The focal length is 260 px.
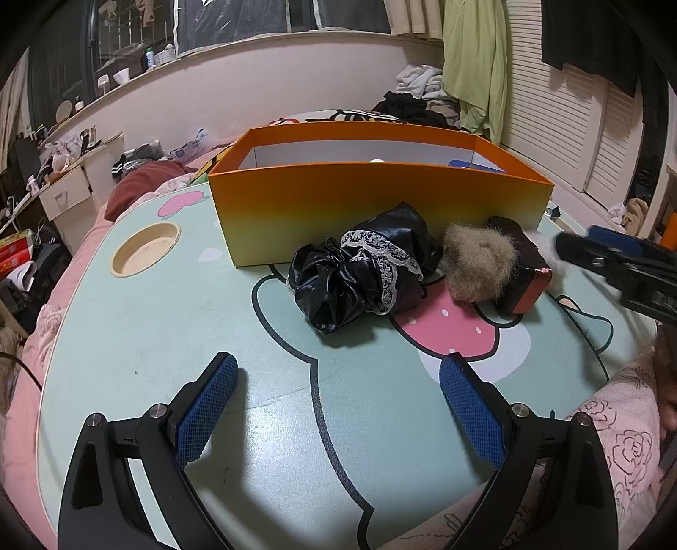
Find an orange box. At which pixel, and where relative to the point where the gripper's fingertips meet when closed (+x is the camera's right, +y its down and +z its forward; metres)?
[372,207], offset (0.022, -0.080, 0.017)

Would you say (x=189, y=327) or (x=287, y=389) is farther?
(x=189, y=327)

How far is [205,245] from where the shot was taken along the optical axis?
0.190 m

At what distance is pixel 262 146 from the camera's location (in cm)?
22.6

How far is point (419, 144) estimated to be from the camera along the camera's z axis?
0.764 ft

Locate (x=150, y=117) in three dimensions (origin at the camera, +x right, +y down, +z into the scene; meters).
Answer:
(-0.997, -0.897, 0.909)

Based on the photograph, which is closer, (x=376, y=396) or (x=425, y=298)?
(x=376, y=396)

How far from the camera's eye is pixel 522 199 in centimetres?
14.3

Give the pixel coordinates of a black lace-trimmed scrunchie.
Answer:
(364, 274)

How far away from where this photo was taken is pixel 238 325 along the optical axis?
13.7 cm

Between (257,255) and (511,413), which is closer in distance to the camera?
(511,413)

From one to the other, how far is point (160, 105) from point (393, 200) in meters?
1.508

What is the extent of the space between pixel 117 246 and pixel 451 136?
0.372 meters

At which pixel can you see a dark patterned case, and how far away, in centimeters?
(523, 276), 11.6 centimeters

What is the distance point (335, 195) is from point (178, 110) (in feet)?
4.734

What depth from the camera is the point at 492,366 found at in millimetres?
115

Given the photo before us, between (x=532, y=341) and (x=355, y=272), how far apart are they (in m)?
0.117

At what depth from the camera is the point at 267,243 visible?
159 millimetres

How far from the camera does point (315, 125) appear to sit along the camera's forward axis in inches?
8.63

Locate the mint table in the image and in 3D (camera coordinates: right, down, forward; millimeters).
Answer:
[169, 330], at (-100, 28, 132)

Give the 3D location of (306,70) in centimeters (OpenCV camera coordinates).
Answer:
(-15.4, -110.2, 100.1)

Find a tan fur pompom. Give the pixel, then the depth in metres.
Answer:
[478,262], 0.121 metres
